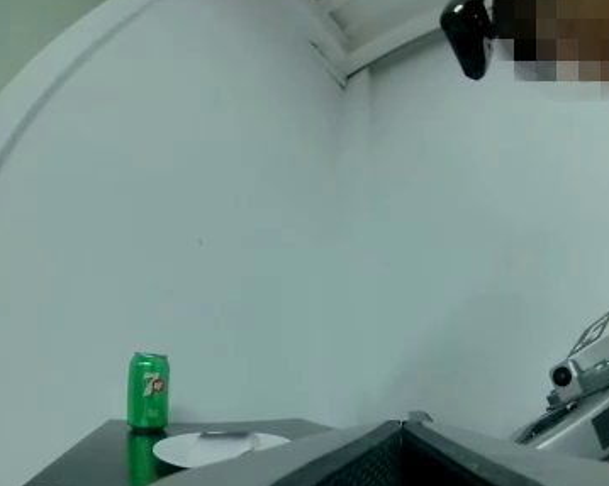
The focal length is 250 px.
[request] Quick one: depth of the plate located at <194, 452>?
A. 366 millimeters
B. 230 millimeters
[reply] B. 230 millimeters
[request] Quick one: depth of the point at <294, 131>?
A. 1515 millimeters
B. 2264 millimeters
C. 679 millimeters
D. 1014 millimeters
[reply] D. 1014 millimeters
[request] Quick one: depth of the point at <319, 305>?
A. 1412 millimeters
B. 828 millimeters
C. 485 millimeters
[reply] B. 828 millimeters
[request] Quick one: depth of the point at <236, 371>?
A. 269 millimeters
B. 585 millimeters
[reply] B. 585 millimeters
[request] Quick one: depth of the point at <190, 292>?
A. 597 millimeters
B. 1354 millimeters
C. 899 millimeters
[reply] A. 597 millimeters
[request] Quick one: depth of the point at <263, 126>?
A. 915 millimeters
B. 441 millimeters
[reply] A. 915 millimeters
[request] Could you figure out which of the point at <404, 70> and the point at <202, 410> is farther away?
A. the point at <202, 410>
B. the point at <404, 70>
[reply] B. the point at <404, 70>
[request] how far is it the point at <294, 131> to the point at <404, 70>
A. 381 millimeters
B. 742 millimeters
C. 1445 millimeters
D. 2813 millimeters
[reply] B. 742 millimeters
